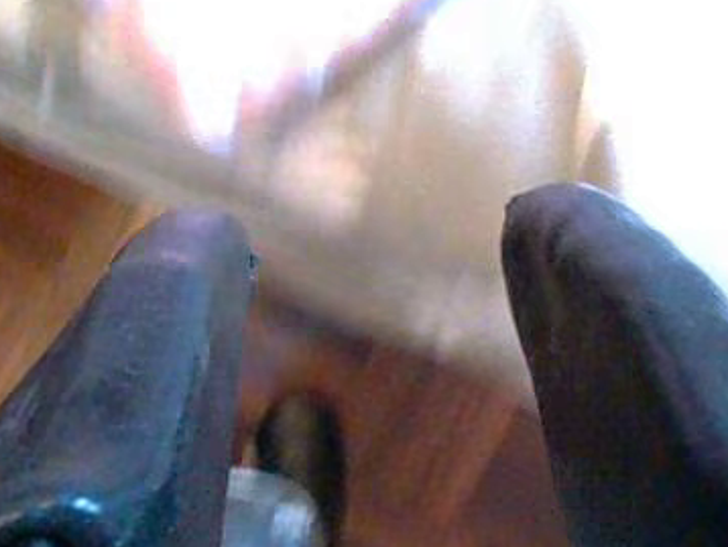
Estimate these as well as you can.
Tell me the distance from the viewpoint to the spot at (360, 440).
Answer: about 68.9 centimetres
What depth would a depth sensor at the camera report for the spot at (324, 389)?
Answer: about 68.8 centimetres
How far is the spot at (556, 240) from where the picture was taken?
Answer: about 8.5 centimetres
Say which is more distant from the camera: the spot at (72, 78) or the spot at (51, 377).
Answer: the spot at (72, 78)
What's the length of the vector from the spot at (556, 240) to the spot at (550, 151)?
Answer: about 15.6 centimetres
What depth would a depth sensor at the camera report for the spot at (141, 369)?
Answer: about 6.2 centimetres
